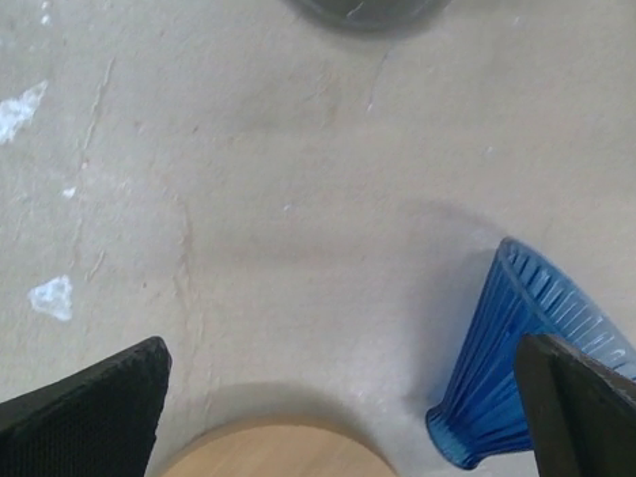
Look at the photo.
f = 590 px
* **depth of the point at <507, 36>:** 0.251 m
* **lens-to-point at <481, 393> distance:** 0.235 m
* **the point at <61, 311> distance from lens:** 0.240 m
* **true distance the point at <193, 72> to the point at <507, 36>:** 0.135 m
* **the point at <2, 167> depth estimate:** 0.234 m
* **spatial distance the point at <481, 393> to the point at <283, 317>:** 0.089 m
